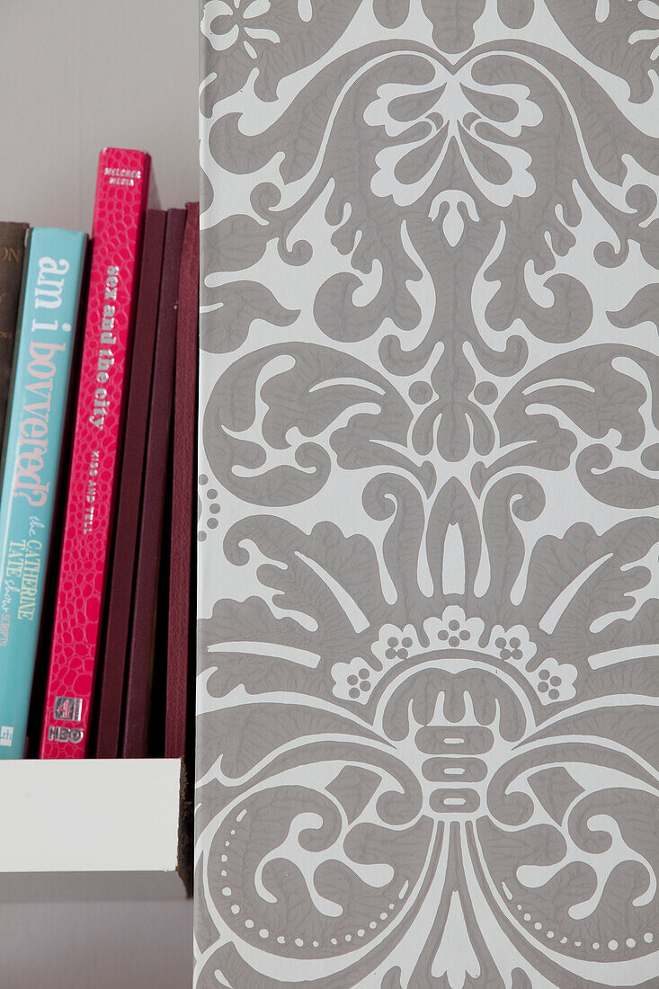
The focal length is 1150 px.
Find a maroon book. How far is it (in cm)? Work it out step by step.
Position in the image: (184, 495)
Opposite edges: (176, 757), (192, 203)
Apparent size = √((192 − 176)² + (757 − 203)²) = 554 px
Real size ≈ 25.0 cm
Depth = focal length × real size ÷ apparent size = 1150 × 25.0 ÷ 554 = 51.9 cm
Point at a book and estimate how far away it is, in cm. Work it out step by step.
Position in the image: (94, 450)
Opposite edges: (65, 757), (124, 154)
Apparent size = √((124 − 65)² + (757 − 154)²) = 606 px
Real size ≈ 27.1 cm
Depth = focal length × real size ÷ apparent size = 1150 × 27.1 ÷ 606 = 51.4 cm
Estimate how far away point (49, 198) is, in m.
0.680
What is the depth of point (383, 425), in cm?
45.2
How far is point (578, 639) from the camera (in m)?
0.447
